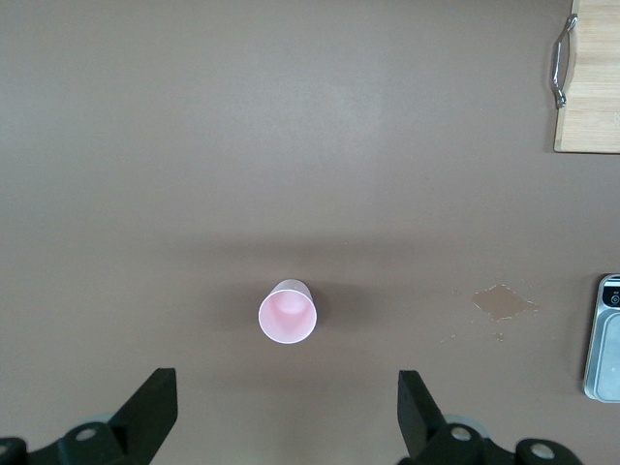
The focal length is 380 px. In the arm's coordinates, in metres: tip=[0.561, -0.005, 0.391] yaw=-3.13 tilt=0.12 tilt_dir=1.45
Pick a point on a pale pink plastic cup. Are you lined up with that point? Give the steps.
Pale pink plastic cup: pixel (287, 314)
Going straight down, the gripper lands at: (310, 222)
Offset right in the picture: about -0.038 m
Offset up in the picture: about -0.138 m
Picture right, in the arm's axes = (cos(yaw), sin(yaw)) = (cos(-3.13), sin(-3.13)) = (-1.000, -0.012)
Picture up, in the arm's axes = (-sin(yaw), cos(yaw)) = (0.012, -1.000)
Move = offset right * picture right + offset up * picture up = -0.038 * (-1.000, -0.012) + (-0.138) * (0.012, -1.000) = (0.036, 0.138) m
New position = tip + move = (0.561, -0.005) + (0.036, 0.138) = (0.597, 0.133) m
Distance to move = sqrt(0.036^2 + 0.138^2) = 0.143 m
Lined up (within 0.02 m)? 0.143 >= 0.02, so no
